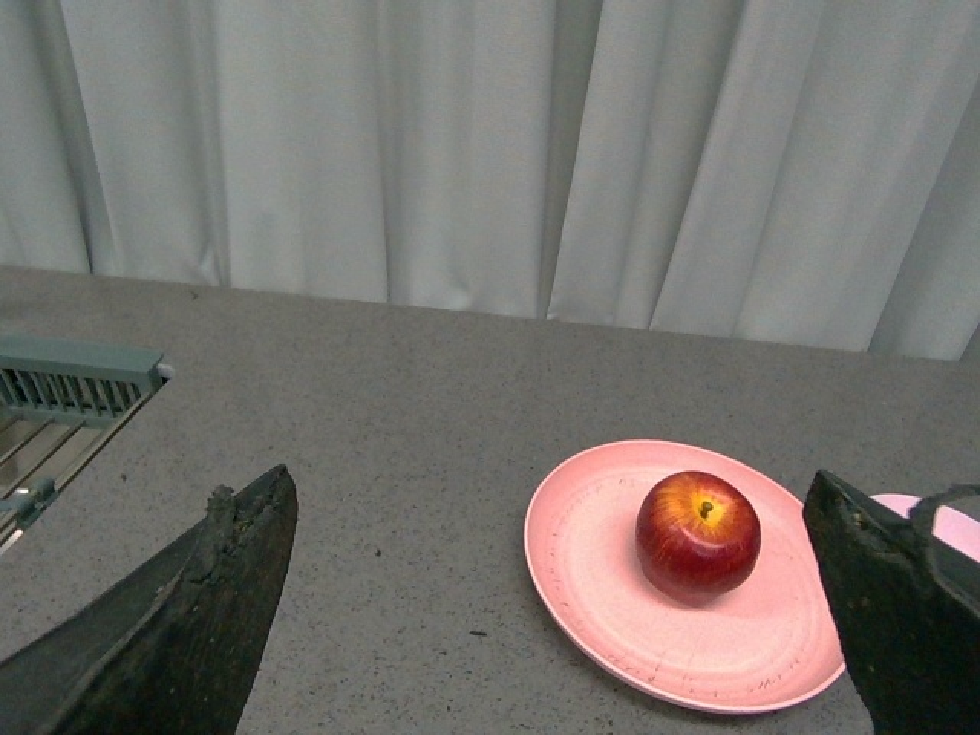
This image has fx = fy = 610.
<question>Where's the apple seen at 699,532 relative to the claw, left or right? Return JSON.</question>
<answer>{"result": "right"}</answer>
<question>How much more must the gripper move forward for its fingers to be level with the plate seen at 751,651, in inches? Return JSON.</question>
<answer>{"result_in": 6.6}</answer>
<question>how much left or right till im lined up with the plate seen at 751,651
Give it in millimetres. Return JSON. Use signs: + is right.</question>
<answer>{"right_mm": 156}</answer>
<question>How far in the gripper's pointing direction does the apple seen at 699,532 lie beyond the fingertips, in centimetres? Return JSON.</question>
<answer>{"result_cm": 20.5}</answer>
